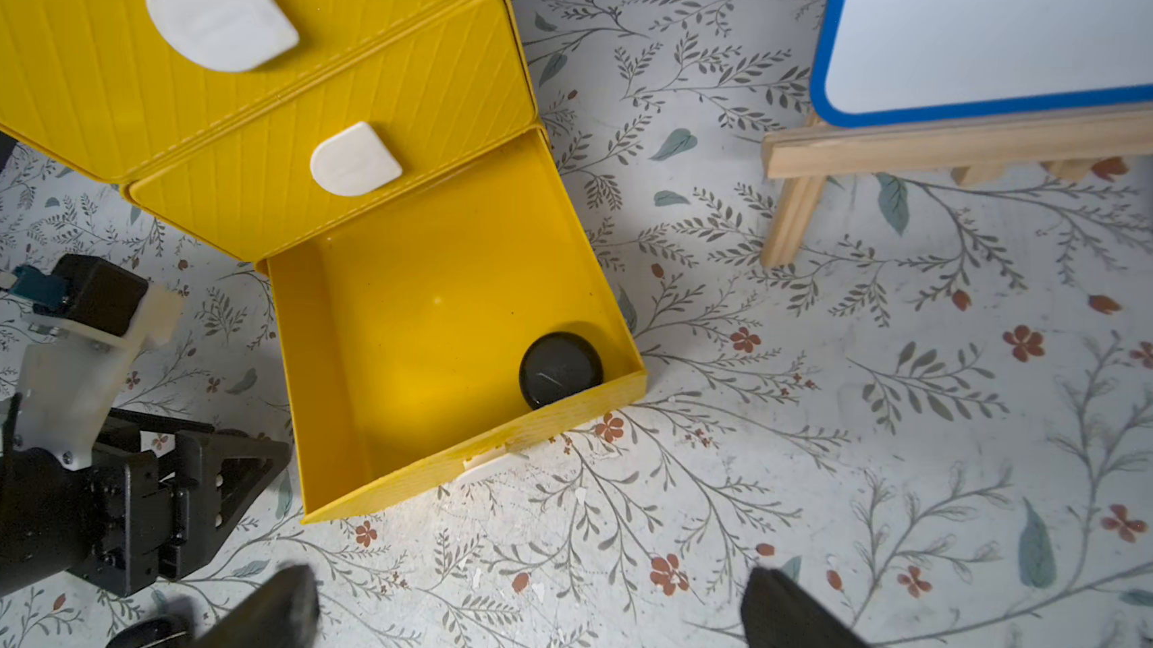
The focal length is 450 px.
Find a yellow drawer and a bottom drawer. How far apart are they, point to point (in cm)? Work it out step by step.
Yellow drawer: at (439, 90), depth ≈ 21.0 cm
Bottom drawer: at (416, 298), depth ≈ 32.3 cm
Difference across the image ≈ 9.1 cm
Depth difference = 32.3 - 21.0 = 11.3 cm
Total distance = √(difference across the image² + depth difference²) = √(9.1² + 11.3²) = 14.5 cm
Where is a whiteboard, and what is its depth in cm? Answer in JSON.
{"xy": [965, 28], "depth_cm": 16.6}
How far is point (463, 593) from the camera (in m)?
0.263
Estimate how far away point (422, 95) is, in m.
0.210
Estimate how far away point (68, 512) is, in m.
0.207
